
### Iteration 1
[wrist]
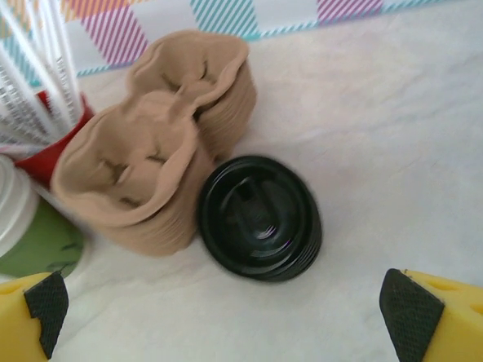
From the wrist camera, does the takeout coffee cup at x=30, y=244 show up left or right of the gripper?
left

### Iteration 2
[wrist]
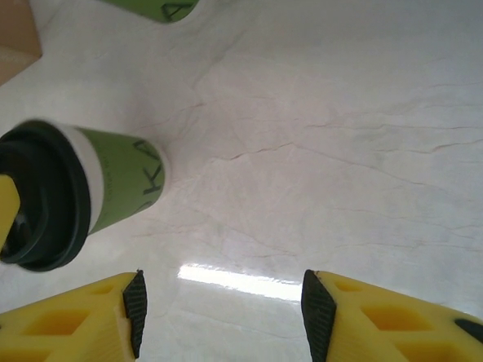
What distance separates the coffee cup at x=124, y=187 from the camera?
approximately 8.7 inches
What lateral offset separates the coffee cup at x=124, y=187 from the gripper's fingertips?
left by 2.6 inches

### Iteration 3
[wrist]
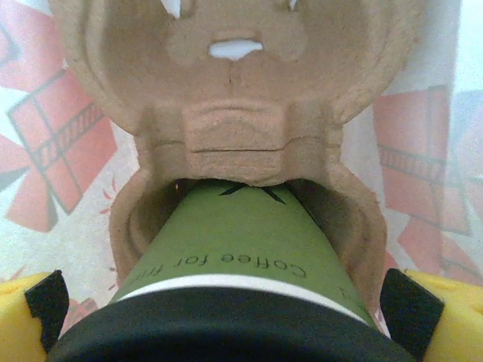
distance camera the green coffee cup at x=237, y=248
approximately 2.7 inches
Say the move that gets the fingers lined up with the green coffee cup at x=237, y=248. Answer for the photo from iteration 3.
right by 0.1 inches and up by 1.0 inches

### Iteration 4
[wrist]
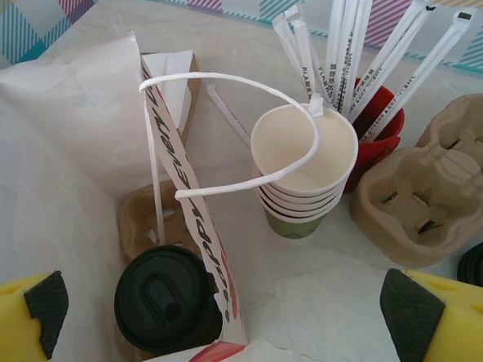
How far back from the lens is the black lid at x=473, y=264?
approximately 12.6 inches
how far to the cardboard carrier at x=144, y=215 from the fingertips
approximately 13.6 inches
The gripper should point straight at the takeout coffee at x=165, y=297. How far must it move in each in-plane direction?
left by 1.8 inches and down by 5.7 inches

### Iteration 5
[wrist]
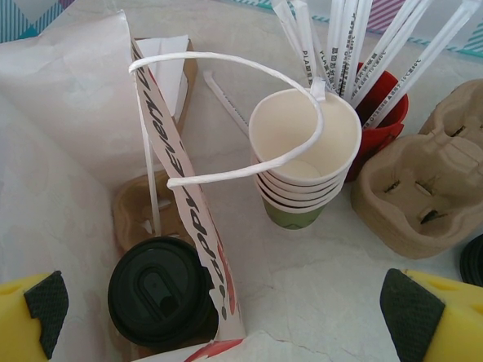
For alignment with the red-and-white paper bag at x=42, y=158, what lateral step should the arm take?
left by 6.1 inches
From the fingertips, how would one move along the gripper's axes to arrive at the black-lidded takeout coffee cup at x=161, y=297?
left by 1.9 inches, down by 5.3 inches and forward by 4.6 inches
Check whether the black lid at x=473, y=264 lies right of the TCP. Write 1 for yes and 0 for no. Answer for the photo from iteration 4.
1

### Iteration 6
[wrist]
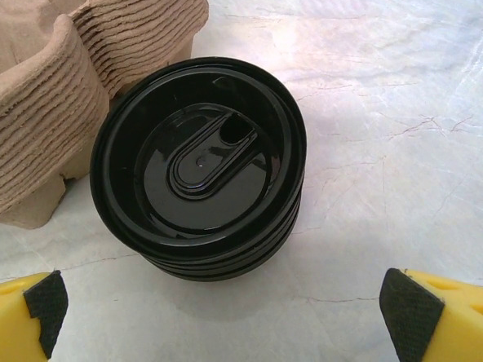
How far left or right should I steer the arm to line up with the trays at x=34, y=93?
left by 2.9 inches
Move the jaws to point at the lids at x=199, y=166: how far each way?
left by 0.4 inches and up by 0.4 inches
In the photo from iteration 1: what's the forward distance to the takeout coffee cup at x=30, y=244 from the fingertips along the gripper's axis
approximately 5.3 inches
